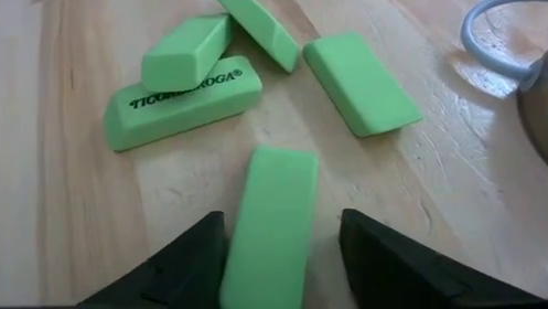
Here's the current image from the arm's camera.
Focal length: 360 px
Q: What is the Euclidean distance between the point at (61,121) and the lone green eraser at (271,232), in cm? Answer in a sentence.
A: The point at (61,121) and the lone green eraser at (271,232) sit about 8.2 cm from each other.
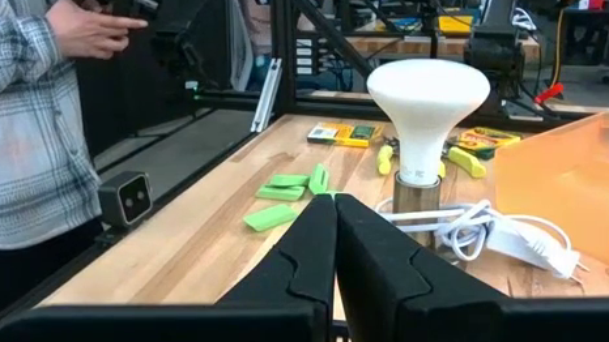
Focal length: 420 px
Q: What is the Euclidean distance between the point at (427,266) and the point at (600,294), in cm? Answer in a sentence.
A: The point at (427,266) and the point at (600,294) sit about 36.1 cm from each other.
